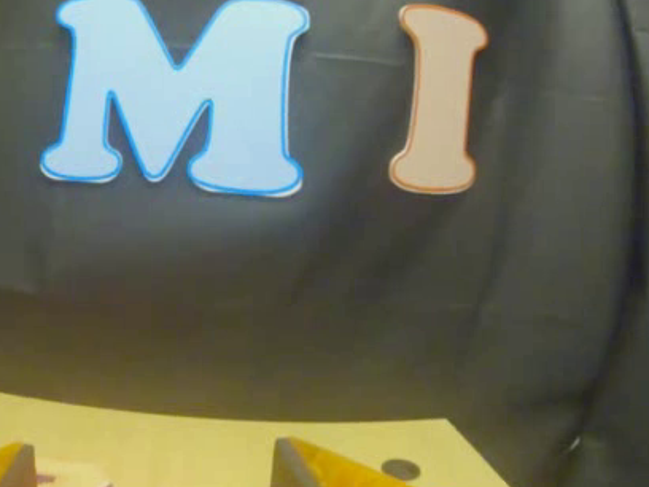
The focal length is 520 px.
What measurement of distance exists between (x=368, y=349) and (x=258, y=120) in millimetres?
381

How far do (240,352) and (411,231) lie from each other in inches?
11.54

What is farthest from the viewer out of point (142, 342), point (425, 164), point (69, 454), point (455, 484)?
point (425, 164)

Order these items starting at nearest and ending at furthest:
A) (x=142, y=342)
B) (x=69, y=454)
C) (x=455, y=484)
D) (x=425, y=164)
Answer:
1. (x=69, y=454)
2. (x=455, y=484)
3. (x=142, y=342)
4. (x=425, y=164)

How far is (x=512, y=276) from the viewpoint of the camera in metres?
0.739

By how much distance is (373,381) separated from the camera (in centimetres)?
72.0

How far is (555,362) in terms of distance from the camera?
75.0cm

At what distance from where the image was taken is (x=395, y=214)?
69.0 cm

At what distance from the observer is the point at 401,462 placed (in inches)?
23.23

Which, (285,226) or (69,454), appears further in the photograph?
(285,226)

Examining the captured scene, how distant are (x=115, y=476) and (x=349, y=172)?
501 millimetres

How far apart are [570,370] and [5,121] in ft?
3.076

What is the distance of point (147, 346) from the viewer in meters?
0.626

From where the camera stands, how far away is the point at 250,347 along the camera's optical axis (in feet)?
2.178

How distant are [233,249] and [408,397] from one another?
0.369m

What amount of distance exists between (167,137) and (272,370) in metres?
0.376

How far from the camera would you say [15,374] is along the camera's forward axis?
1.912 ft

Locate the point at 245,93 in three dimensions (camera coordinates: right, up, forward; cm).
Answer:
(-9.2, 21.6, 61.9)

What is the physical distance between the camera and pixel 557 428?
75.0 cm

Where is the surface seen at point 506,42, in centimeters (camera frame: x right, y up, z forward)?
(30.7, 33.4, 70.5)

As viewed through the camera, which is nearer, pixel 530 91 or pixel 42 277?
pixel 42 277

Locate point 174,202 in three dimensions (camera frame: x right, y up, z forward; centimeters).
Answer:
(-18.5, 5.7, 61.3)
